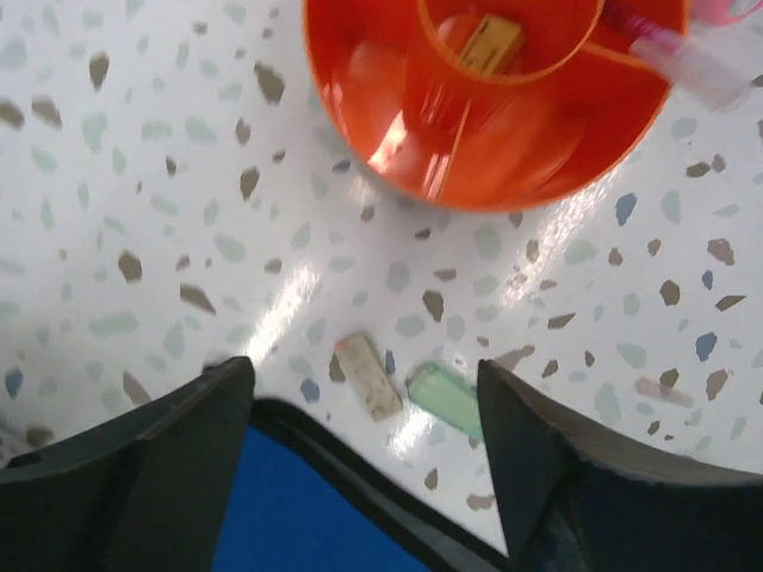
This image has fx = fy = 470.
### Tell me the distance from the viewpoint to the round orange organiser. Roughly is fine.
25 centimeters

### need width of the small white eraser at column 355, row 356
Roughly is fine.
2 centimeters

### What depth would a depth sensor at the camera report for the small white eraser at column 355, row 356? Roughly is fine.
28 centimeters

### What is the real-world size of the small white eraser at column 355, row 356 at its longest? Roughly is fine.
6 centimeters

